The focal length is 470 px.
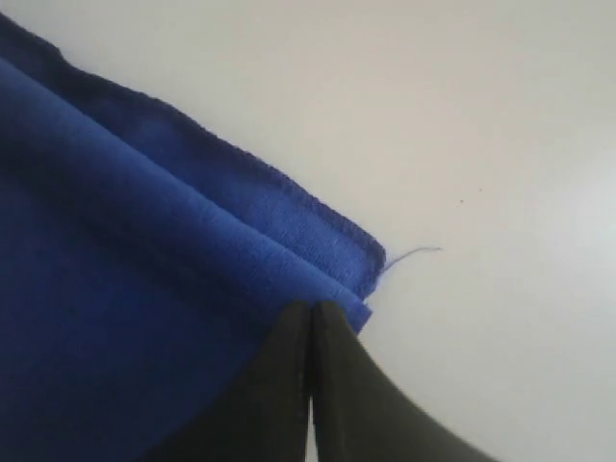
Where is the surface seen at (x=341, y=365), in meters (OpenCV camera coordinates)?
(0.006, 0.027, 0.085)

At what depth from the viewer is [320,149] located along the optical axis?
0.594 feet

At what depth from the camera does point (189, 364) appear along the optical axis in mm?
148

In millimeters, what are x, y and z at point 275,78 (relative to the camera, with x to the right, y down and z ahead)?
(-12, -53, 187)

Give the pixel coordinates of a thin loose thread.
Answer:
[404,255]

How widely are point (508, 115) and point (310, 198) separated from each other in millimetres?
88

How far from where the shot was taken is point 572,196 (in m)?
0.183

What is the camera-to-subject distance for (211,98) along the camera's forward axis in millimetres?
183

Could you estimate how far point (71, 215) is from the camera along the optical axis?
6.17 inches

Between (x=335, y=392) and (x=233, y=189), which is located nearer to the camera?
(x=335, y=392)

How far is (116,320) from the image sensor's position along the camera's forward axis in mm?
150

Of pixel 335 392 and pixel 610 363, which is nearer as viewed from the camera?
pixel 335 392

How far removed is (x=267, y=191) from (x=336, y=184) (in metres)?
0.028

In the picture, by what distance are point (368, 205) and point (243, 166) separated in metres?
0.048

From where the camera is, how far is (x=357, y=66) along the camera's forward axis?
0.190 meters

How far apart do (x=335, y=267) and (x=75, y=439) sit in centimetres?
9.3

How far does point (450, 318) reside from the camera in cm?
17.0
